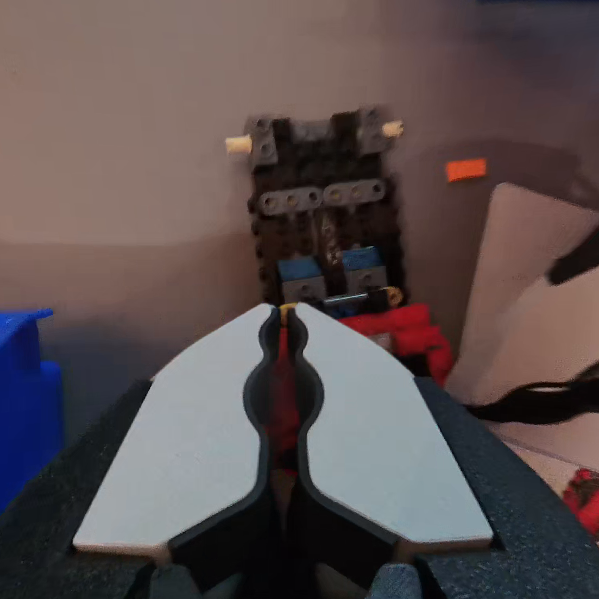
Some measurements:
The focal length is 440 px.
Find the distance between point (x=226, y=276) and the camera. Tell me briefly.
The camera is 0.166 meters from point (x=226, y=276).

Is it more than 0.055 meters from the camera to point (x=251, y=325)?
Yep

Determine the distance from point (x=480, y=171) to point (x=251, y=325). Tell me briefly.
Estimated: 0.123 meters.

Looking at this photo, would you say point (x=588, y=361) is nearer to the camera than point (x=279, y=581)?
Yep

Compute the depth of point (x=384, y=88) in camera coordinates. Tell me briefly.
Its depth is about 0.179 meters.

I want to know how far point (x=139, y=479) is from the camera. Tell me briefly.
Somewhere near 0.071 meters.

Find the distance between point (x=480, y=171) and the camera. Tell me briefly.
Approximately 0.183 meters.

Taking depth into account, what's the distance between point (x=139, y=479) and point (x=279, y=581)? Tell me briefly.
Approximately 0.125 meters.

